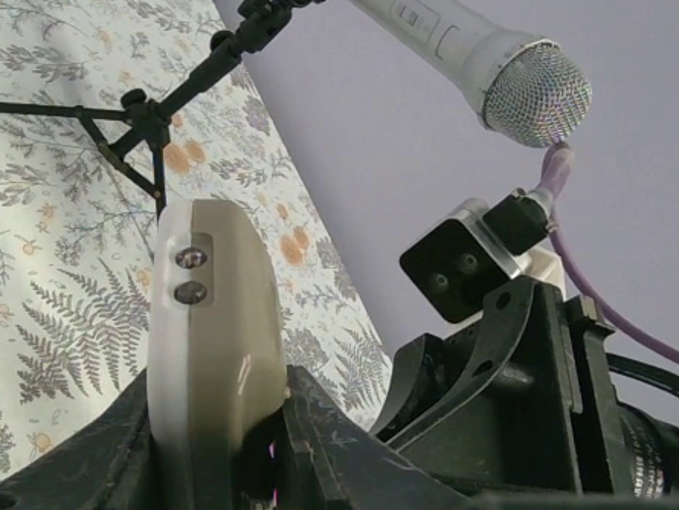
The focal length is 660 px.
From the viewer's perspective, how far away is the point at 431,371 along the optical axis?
0.262 metres

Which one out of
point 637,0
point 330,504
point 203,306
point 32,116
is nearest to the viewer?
point 330,504

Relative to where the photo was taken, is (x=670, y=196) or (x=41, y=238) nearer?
(x=41, y=238)

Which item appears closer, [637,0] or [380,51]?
[637,0]

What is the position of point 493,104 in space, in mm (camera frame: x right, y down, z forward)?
(72, -71, 332)

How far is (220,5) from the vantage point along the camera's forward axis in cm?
89.7

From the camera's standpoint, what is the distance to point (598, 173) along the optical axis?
2.496ft

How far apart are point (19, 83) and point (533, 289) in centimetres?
45.0

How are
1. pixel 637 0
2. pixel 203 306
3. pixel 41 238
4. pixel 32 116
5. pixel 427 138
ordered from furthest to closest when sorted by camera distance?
pixel 427 138 > pixel 637 0 > pixel 32 116 > pixel 41 238 > pixel 203 306

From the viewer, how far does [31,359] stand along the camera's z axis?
405 mm

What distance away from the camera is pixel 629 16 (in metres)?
0.730

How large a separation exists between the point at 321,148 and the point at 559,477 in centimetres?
71.7

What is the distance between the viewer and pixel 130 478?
0.261 feet

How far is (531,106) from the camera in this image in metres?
0.325

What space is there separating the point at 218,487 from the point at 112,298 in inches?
16.55

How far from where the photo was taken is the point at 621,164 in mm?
751

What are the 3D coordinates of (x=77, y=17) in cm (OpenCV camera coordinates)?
(-25.3, -22.9, 61.4)

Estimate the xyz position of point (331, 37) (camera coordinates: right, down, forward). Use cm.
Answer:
(-1.3, -27.5, 85.7)

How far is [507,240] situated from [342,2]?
640 millimetres

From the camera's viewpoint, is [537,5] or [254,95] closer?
[537,5]

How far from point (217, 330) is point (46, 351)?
367 millimetres

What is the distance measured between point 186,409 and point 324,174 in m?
0.799

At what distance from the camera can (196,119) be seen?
28.08 inches
